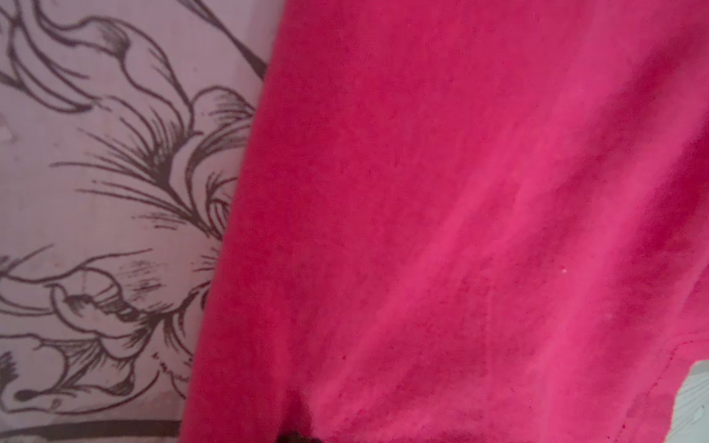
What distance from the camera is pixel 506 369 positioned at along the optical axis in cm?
11.0

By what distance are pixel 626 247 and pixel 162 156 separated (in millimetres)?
136

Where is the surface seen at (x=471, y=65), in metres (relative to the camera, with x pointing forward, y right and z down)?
(0.092, 0.026, -0.034)

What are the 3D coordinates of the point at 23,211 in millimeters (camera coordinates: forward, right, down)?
(60, -63, -2)

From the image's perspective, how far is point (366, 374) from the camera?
3.78 inches

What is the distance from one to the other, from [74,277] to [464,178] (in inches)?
3.55

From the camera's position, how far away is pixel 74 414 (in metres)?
0.066

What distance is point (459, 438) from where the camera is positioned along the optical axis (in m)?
0.107

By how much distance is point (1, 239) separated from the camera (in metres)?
0.059

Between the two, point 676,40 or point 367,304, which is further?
point 676,40

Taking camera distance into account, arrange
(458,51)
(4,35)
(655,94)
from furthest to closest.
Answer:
(655,94) → (458,51) → (4,35)

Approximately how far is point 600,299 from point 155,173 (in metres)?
0.134

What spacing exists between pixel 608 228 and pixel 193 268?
0.384 feet

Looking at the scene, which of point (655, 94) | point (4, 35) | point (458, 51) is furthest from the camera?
point (655, 94)

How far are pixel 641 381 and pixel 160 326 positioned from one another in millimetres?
155

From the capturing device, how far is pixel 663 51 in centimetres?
11.7

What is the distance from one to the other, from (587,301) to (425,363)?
0.059m

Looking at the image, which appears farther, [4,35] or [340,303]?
[340,303]

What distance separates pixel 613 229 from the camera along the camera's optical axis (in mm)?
119

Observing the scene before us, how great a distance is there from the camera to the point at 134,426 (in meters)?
0.072

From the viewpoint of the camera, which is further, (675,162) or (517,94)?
(675,162)

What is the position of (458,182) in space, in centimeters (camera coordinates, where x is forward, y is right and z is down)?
(9.4, 2.5, -0.9)

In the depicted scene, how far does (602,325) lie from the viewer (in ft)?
0.416
